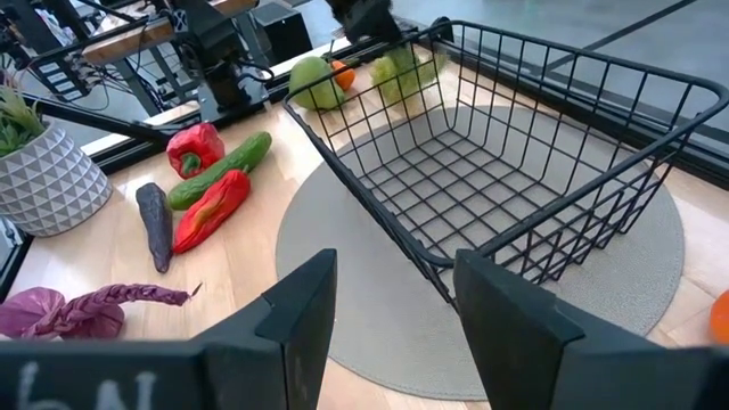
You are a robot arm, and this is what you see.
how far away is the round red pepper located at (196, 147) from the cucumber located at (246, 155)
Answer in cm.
Just about 7.3 centimeters.
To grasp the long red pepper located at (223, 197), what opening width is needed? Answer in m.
0.037 meters
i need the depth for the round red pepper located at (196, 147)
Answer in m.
Its depth is about 0.505 meters.
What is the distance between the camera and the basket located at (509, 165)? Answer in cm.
That's 38.7 centimeters.
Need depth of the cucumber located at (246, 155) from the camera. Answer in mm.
It's roughly 499 millimeters from the lens.
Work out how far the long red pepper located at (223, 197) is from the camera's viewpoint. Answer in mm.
It's 441 millimeters away.
